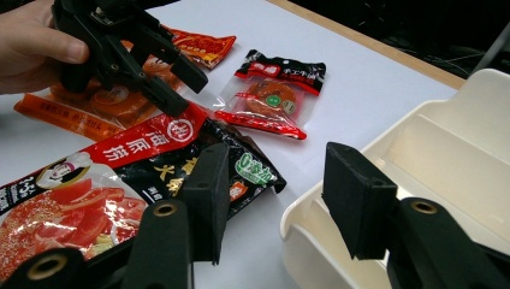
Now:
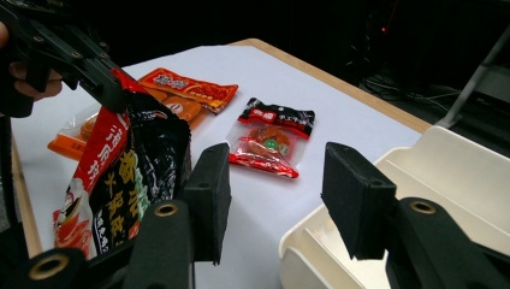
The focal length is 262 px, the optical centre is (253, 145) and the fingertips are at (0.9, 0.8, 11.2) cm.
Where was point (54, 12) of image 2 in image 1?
out of view
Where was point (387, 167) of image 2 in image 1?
[420, 123]
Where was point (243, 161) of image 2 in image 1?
[240, 121]
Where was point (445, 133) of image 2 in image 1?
[501, 77]
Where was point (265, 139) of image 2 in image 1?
[266, 94]
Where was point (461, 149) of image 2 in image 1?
out of view
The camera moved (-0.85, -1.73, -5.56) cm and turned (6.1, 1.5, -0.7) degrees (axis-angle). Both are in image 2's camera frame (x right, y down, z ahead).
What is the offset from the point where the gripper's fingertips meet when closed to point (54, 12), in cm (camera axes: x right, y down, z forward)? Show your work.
Match in image 1: out of view, so can't triangulate
Depth: about 20.6 cm
Right of the camera: about -15.8 cm
Down from the camera: about -10.6 cm
From the fingertips = (right, down, depth) - fingertips = (-15.8, -10.6, 20.6) - (0.9, 0.8, 11.2) = (-16.7, -11.4, 9.4) cm
Would closing now pinch that exact spot? no
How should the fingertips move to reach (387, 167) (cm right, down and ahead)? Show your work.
Match in image 1: (420, 123)
Lens distortion: small
Without the rotation = (420, 123) rotated by (-6.1, -1.5, 0.7) degrees = (410, 153)
Shift in x = 410 - 387 = 23 px
Pixels from centre = 410 - 253 = 157 px
Depth = (focal length * move right - pixels from centre * move ahead) / shift = (262 * (-0.85) - 157 * (-5.56)) / 23 = (-222.7 - (-872.92)) / 23 = 650.22 / 23 = 28.3 cm
Right of the camera: about 14.6 cm
Down from the camera: about 2.5 cm
From the fingertips = (right, down, depth) - fingertips = (14.6, 2.5, 28.3) - (0.9, 0.8, 11.2) = (13.7, 1.7, 17.1) cm
Would closing now pinch that exact spot? no
